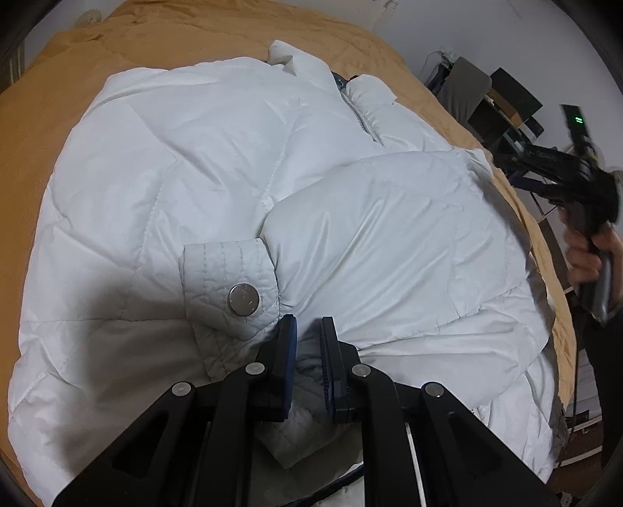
<question>Please report the distance between the lens and pixel <114, 158>. I need it in centimeters. Round it.</question>
<answer>10</answer>
<question>Please tell me the depth of pixel <452, 316> as seen from the camera. I need it in centimeters. Round it.</question>
<answer>16</answer>
<question>Checking: how far is pixel <461, 110> from my camera right now (centimeters)? Round it.</question>
<answer>115</answer>
<question>How far back from the lens is pixel <402, 256> (centimeters)? Round it.</question>
<answer>15</answer>
<question>is pixel <478, 244> nearer to camera compared to pixel <401, 235>
Reply YES or NO.</question>
<answer>NO</answer>
